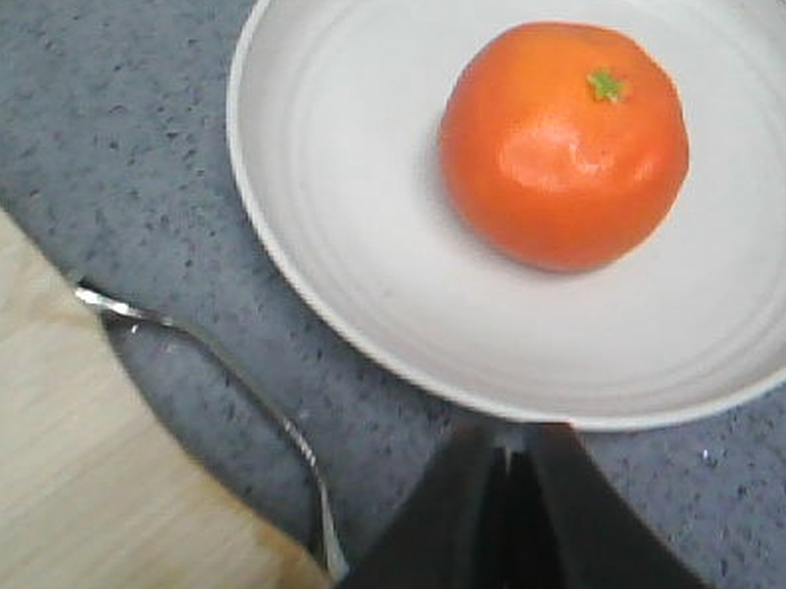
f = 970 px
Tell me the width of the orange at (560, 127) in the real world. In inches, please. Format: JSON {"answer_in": 2.7}
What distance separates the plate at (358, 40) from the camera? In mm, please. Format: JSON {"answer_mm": 319}
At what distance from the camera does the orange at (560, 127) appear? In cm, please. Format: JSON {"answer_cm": 25.2}
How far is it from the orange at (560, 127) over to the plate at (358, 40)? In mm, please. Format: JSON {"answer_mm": 99}
